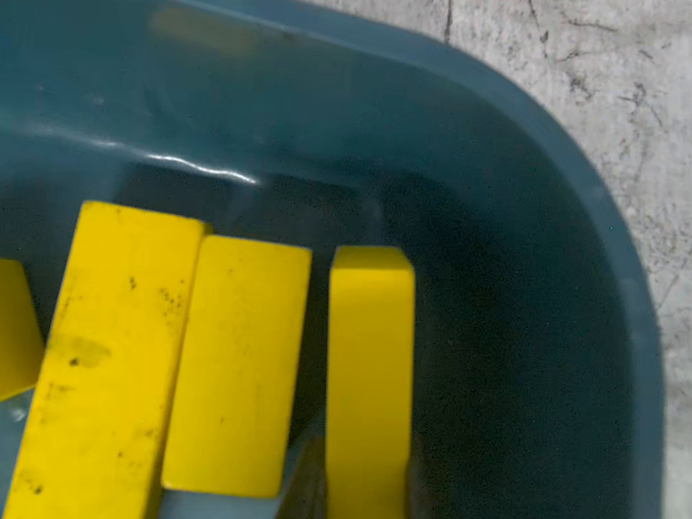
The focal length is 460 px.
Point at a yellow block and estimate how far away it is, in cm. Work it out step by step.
Pixel: (227, 444)
Opposite edges: (181, 360), (296, 376)
Apparent size = sqrt((296 - 181)**2 + (376 - 360)**2) = 116 px
True size ~ 2.4 cm
Distance = focal length * true size / apparent size = 460 * 2.4 / 116 = 9.5 cm
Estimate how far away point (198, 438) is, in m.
0.095
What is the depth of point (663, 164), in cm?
15.2
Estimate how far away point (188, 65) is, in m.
0.085
